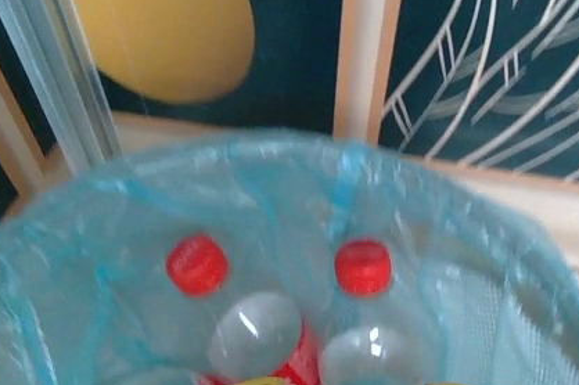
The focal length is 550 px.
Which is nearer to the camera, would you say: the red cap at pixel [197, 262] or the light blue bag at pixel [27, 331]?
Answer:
light blue bag
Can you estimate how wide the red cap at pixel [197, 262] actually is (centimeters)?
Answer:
2.9
